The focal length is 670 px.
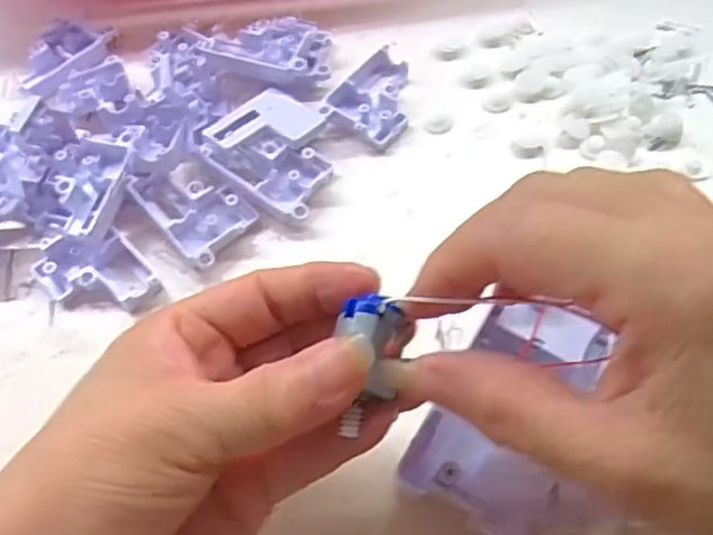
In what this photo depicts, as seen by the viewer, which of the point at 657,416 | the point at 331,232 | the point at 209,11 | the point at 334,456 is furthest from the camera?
the point at 209,11

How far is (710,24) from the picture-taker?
0.335 meters

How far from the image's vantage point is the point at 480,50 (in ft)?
1.104

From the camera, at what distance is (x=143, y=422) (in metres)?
0.161

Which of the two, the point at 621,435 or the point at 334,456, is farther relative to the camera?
the point at 334,456

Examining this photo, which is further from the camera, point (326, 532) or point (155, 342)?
point (326, 532)

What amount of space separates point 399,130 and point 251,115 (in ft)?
0.224

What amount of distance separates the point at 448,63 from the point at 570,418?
0.746 ft

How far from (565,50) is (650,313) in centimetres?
23.0

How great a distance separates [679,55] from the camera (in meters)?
0.325

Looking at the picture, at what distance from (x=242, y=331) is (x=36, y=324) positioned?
120 millimetres

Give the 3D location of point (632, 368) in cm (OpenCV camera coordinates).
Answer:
(5.9, 2.2, 14.4)

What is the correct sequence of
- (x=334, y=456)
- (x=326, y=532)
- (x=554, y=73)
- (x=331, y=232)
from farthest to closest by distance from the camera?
1. (x=554, y=73)
2. (x=331, y=232)
3. (x=326, y=532)
4. (x=334, y=456)

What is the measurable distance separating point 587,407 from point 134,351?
0.120m

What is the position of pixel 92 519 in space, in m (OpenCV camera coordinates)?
(-0.060, 0.057, 0.152)

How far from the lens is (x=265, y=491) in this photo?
0.635ft

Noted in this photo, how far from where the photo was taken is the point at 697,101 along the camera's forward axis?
314 millimetres

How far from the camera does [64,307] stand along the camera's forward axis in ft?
0.914

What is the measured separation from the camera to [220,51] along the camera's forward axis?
0.332 metres

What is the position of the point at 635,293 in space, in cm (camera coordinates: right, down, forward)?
(5.8, 0.5, 13.8)

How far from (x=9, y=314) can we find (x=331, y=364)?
6.87 inches

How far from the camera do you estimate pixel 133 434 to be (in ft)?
0.522

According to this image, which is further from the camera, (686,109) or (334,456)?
(686,109)
